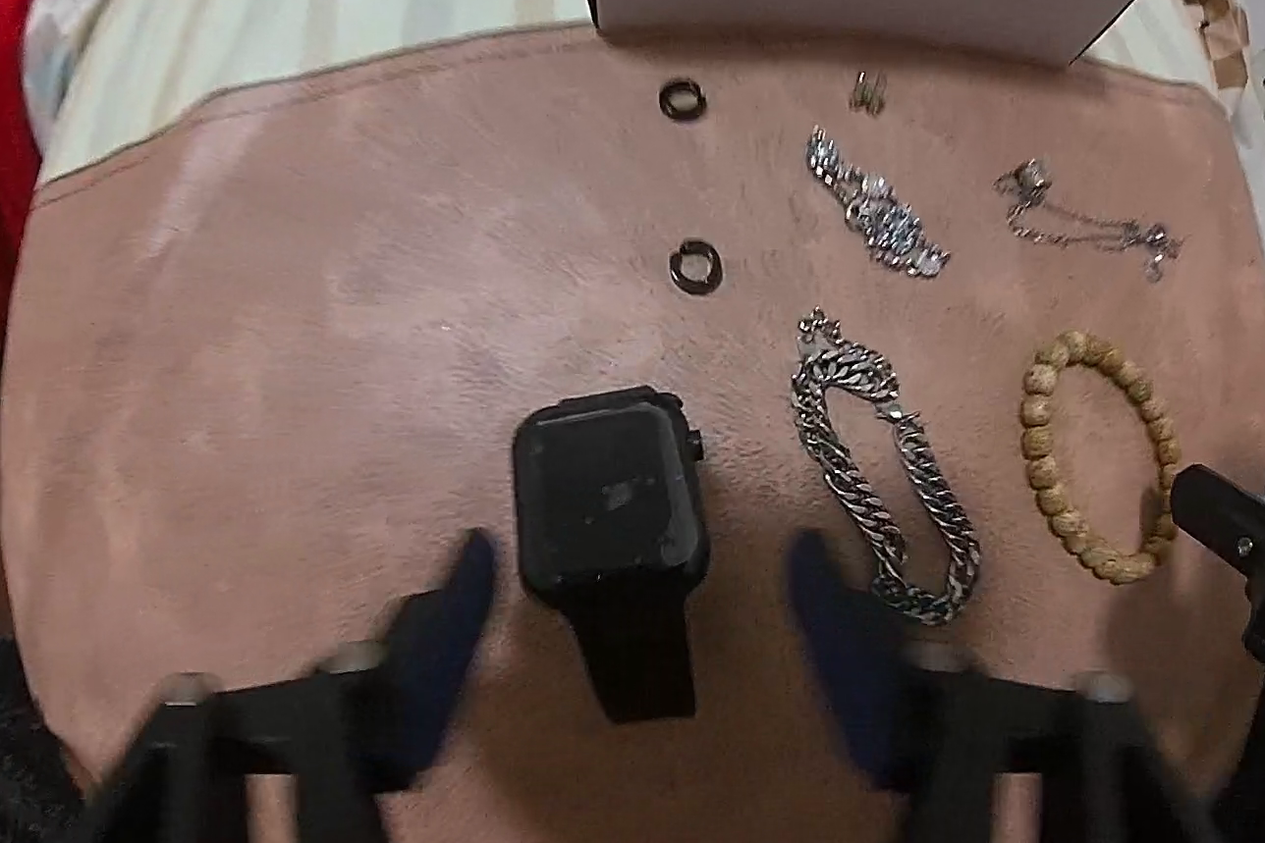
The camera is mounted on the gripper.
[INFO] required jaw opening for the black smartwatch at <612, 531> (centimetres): 3
